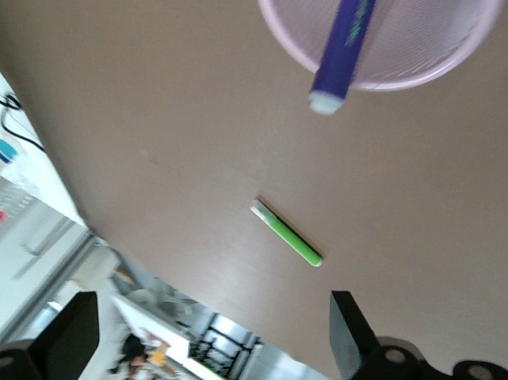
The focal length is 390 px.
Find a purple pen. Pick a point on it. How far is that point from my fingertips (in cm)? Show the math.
Where the fingertips would meet: at (215, 300), depth ≈ 16.4 cm
Purple pen: at (358, 5), depth ≈ 15.0 cm
Ahead = object depth - fingertip depth = 15.0 - 16.4 = -1.4 cm
Right of the fingertips ≈ 5.6 cm
Down from the fingertips ≈ -11.8 cm
Straight-line distance = √(ahead² + right² + down²) = √((-1.4)² + 5.6² + (-11.8)²) = 13.1 cm
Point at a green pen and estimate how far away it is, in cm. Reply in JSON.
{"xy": [289, 234], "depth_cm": 51.8}
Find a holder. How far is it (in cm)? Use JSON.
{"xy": [464, 36], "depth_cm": 16.2}
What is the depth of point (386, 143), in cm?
32.4
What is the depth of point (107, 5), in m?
0.369
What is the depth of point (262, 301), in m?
0.815
